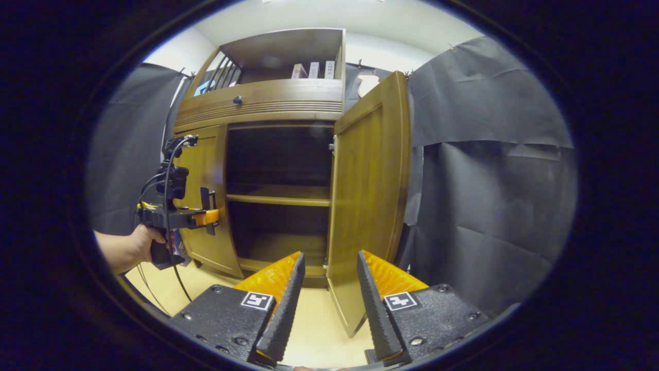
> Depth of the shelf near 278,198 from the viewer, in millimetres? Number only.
428
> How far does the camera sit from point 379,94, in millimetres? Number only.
146
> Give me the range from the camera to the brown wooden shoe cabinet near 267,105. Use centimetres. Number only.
35.3
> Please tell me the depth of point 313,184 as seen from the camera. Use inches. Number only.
28.2
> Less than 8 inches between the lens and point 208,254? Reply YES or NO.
NO
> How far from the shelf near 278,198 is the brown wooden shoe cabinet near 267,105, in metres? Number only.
0.282
